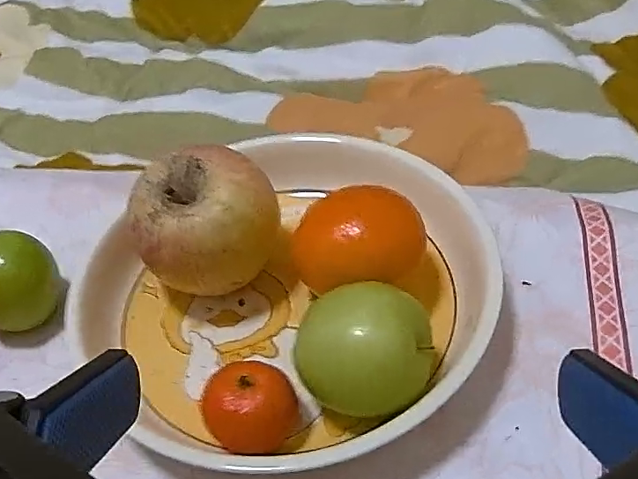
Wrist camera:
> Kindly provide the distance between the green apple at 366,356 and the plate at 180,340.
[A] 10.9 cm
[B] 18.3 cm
A
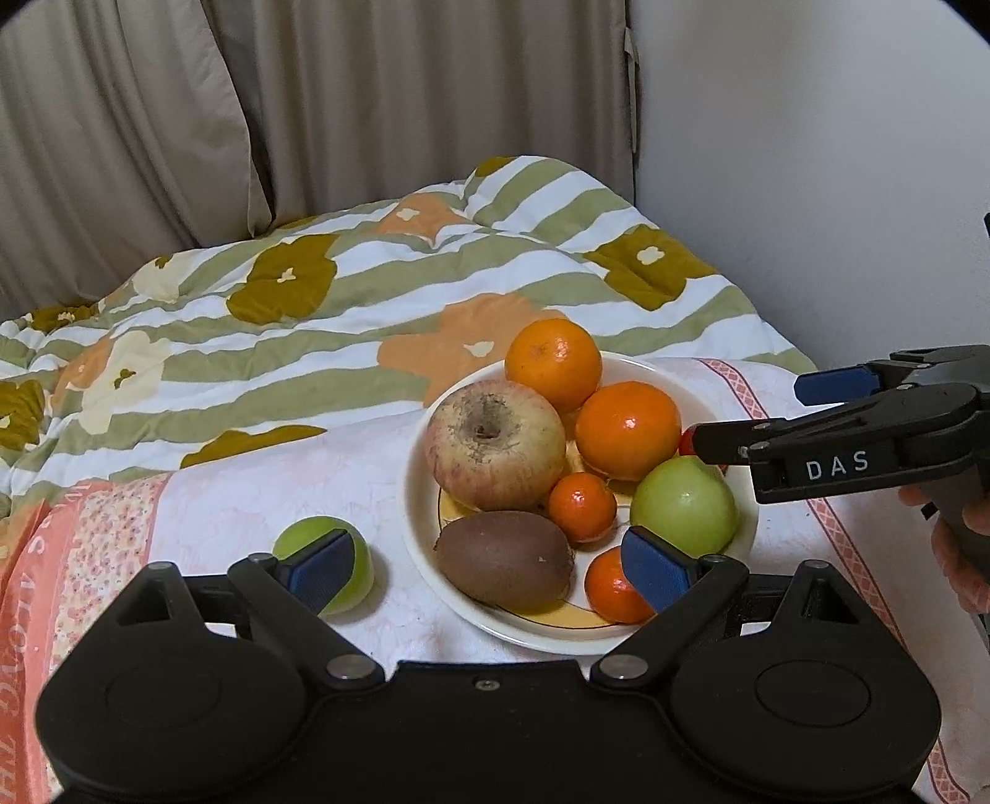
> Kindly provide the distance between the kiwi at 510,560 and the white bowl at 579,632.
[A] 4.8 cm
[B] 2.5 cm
A
